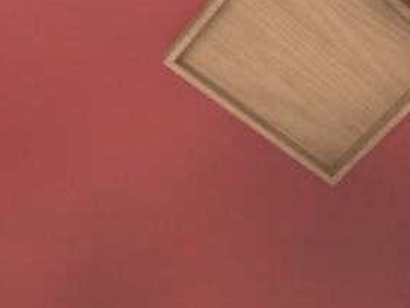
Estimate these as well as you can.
- Depth comparison between the point at (126, 248) and the tray at (311, 49): which is farther?
- The point at (126, 248).
- How far is the point at (61, 17) from me, looking through this camera?
- 29 centimetres.
- distance from camera to the point at (325, 154)?
- 32 centimetres.
- Does the point at (292, 80) fall at a range of less than 20 centimetres from the camera? (yes/no)
- No.
- how far between the tray at (311, 49) and the point at (280, 111)
- 3 centimetres.
